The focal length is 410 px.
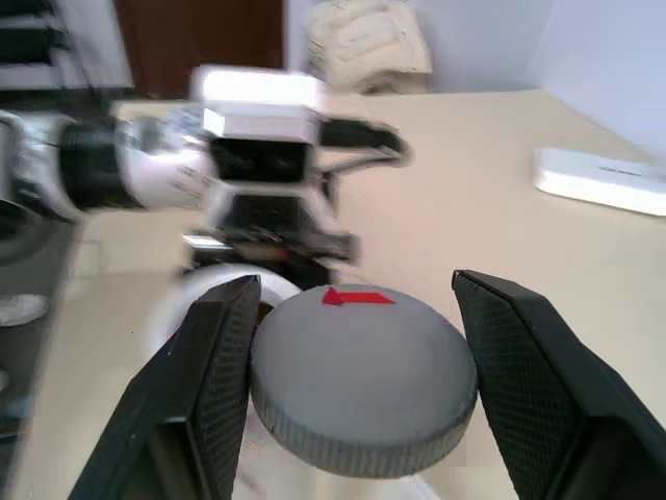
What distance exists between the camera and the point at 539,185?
53.2 cm

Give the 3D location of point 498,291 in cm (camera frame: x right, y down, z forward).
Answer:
(3.4, 0.9, 8.1)

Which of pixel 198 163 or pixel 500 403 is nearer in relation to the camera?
pixel 500 403

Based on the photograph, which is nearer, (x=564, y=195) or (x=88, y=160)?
(x=88, y=160)

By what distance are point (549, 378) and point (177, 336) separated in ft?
0.20

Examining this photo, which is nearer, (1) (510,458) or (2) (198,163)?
(1) (510,458)

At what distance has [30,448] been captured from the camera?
0.810ft

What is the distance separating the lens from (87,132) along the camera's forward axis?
0.794 feet

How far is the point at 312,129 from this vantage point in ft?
0.54

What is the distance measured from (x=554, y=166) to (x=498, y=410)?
0.55 metres

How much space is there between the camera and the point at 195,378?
6.2 centimetres

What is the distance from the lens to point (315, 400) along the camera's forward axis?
0.245ft

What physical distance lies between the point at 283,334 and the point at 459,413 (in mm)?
39

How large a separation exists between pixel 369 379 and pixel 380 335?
1.2cm

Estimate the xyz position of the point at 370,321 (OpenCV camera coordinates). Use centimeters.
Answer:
(1.0, 1.7, 9.3)

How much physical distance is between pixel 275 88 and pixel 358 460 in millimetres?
142

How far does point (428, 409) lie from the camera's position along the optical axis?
74mm

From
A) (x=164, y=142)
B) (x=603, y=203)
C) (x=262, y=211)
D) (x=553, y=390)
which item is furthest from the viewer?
(x=603, y=203)

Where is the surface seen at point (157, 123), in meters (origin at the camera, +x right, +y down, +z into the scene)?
(-0.103, -0.075, 0.248)

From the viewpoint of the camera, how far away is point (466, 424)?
77mm

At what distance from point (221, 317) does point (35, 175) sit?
224 mm

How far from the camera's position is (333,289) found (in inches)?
4.12

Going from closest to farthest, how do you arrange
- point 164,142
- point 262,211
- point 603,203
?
point 262,211, point 164,142, point 603,203
